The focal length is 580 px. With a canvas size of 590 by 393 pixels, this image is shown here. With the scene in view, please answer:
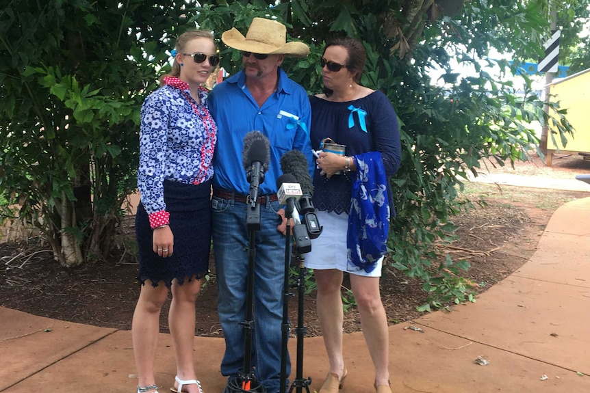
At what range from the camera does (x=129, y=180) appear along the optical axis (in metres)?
5.26

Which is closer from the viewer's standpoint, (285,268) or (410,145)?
(285,268)

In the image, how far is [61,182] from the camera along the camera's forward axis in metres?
4.60

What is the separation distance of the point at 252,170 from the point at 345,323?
2.42 metres

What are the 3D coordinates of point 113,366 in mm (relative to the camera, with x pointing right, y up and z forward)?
(-1161, -1084, 3695)

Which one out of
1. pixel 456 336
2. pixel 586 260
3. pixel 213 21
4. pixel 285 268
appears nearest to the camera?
pixel 285 268

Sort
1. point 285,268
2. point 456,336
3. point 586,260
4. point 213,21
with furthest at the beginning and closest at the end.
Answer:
point 586,260 > point 456,336 > point 213,21 > point 285,268

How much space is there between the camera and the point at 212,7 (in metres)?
4.09

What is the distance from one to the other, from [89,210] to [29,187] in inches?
24.4

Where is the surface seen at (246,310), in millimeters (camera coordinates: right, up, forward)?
(-228, -540, 2730)

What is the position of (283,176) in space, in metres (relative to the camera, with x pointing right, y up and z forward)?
(-0.05, 0.08, 2.44)

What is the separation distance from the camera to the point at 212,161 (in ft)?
10.2

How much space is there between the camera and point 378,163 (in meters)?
3.09

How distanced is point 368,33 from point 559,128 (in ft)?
5.40

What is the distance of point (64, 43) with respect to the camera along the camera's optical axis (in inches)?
188

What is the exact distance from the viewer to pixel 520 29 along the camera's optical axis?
427 cm

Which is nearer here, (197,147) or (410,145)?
(197,147)

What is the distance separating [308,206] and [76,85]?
86.5 inches

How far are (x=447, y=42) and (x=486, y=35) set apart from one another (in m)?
0.35

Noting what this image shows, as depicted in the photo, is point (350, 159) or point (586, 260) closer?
point (350, 159)

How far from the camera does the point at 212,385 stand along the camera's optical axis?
3.50 metres

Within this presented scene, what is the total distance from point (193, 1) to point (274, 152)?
7.98 ft

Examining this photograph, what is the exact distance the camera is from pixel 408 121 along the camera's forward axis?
14.7ft
